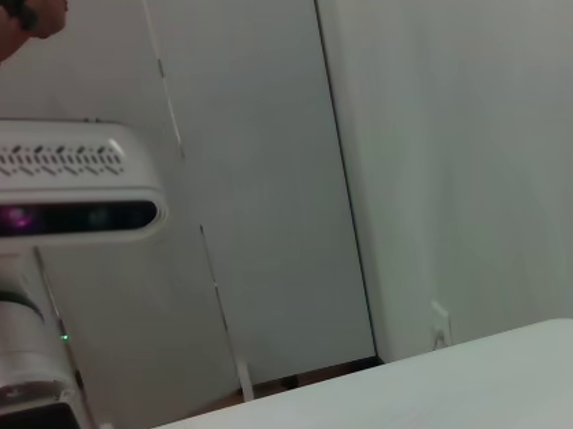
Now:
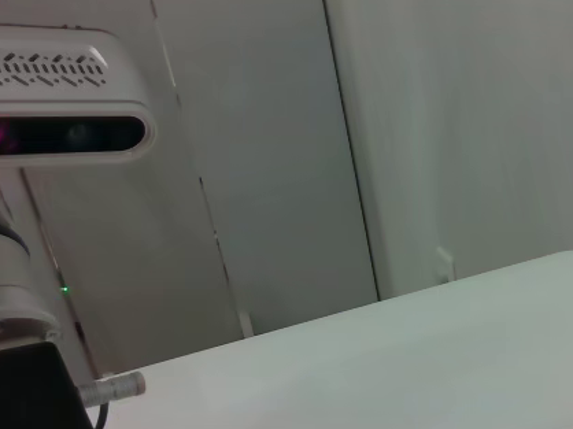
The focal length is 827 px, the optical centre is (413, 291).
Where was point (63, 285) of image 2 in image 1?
[64, 333]
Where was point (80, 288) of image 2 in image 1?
[79, 337]
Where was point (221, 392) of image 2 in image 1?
out of view
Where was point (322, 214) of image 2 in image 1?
[321, 266]
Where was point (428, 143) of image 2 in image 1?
[425, 202]
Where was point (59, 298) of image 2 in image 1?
[60, 346]
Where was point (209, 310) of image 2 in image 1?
[206, 359]
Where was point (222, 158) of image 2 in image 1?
[225, 211]
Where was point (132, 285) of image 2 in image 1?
[132, 334]
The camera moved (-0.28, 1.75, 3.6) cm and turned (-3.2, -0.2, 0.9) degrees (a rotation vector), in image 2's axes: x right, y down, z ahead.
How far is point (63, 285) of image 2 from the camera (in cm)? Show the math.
Same point in image 1: (64, 333)
Lens distortion: small
With the camera's turn undone = (64, 333) rotated by (3.2, 0.2, -0.9) degrees = (68, 292)
Shift in y = 292 - 285 = 7 px, too small to triangulate
Depth ≈ 201.5 cm
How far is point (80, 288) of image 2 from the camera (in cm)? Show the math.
Same point in image 1: (79, 337)
Lens distortion: small
With the camera's turn undone = (79, 337) rotated by (3.2, 0.2, -0.9) degrees = (83, 296)
Shift in y = 296 - 288 = 8 px, too small to triangulate
Depth ≈ 201.7 cm
